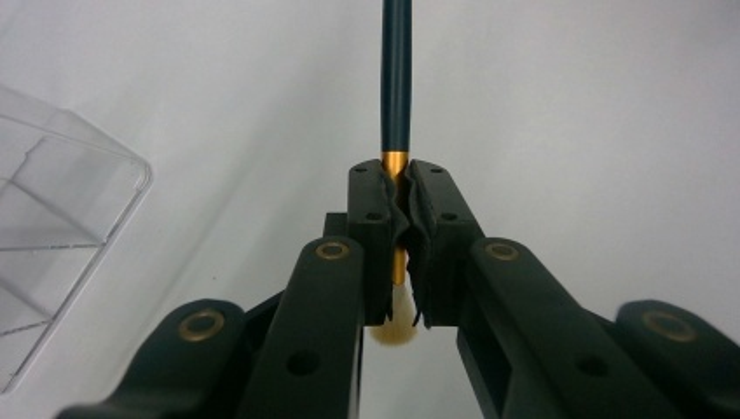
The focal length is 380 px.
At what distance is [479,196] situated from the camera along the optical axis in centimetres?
17.7

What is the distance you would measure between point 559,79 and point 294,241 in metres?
0.147

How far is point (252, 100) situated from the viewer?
0.182 m

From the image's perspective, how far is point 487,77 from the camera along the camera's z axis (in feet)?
0.591

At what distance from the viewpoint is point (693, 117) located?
176mm

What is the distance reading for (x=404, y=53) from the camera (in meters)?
0.090

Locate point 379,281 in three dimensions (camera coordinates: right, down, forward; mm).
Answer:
(2, 16, 83)

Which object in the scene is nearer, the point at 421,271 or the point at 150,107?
the point at 421,271

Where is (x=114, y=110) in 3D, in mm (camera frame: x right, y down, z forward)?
(-125, -48, 184)

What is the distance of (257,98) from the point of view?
182mm

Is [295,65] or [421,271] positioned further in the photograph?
[295,65]

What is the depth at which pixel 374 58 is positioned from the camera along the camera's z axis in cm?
18.2

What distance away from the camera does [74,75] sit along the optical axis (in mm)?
185

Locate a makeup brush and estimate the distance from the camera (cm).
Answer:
(395,79), 9.1 cm

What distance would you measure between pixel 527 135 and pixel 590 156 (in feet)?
0.101

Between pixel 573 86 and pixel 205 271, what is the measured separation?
0.195 m

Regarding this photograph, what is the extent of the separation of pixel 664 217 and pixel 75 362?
282mm

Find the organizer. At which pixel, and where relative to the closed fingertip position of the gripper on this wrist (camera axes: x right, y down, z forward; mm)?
[53, 217], offset (-161, 2, 68)

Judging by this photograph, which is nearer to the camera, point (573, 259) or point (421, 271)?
point (421, 271)
